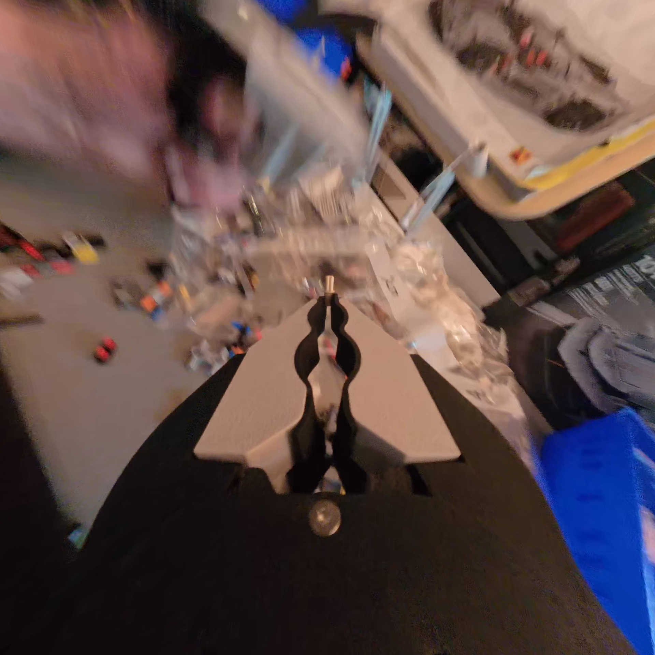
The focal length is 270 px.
What's the length of the vector from the surface at column 585, row 407 to the tan peg at pixel column 329, row 284? Report lengths in inches.
Answer: 18.0 in
Not the pixel distance, the real one: how far is the surface at column 75, row 538 from the surface at column 473, row 137? Report lengths in inches.
Answer: 15.9 in
Okay, how far behind the surface at column 75, row 538 does the surface at column 473, row 137 sit? Report lengths in inches.
Answer: 4.6 in
Camera distance of the tan peg at pixel column 329, row 284? Report lengths in inches.
Answer: 5.8 in
What's the z-distance of the surface at column 615, row 17 from the camera? Report lengths in inches.
Answer: 10.1 in
farther from camera: the surface at column 603, row 352 or the surface at column 180, row 35?
Answer: The surface at column 603, row 352
